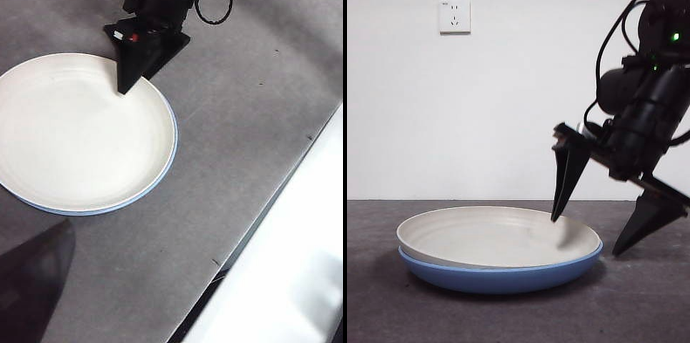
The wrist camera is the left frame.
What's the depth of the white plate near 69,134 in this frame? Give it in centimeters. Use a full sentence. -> The white plate near 69,134 is at a depth of 46 cm.
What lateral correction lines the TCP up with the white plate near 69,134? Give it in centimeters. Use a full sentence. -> Seen from the wrist camera, the white plate near 69,134 is offset from the fingertips by 18 cm to the left.
